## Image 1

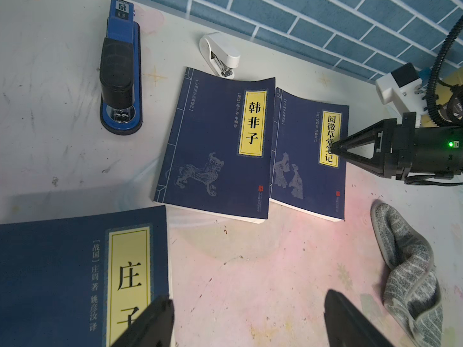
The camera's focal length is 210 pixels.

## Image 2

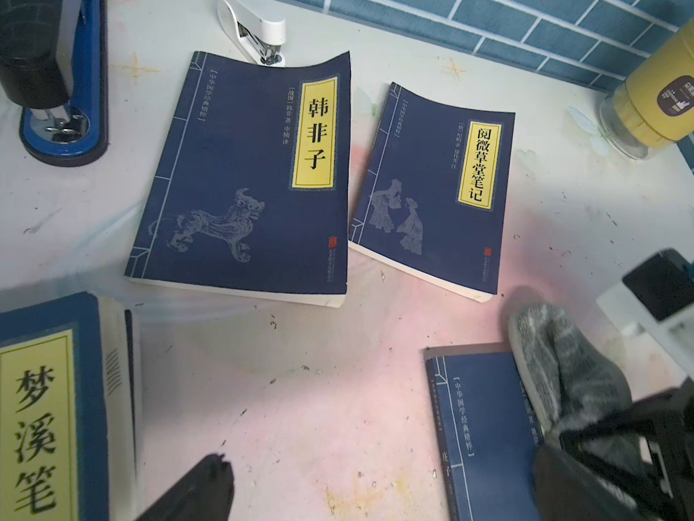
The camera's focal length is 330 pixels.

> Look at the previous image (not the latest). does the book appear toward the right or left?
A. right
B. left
B.
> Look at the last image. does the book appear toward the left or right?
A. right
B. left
B.
